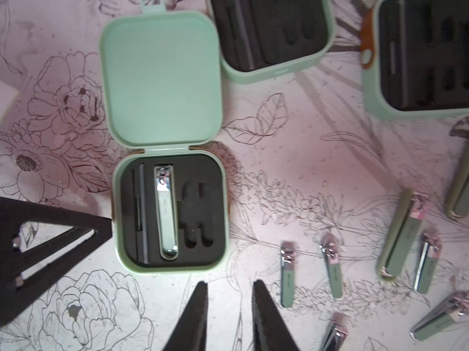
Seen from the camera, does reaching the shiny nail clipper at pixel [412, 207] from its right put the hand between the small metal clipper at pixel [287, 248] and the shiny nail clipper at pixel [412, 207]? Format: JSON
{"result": "no"}
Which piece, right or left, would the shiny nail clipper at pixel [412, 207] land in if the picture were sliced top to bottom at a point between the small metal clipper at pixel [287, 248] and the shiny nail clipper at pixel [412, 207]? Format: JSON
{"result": "right"}
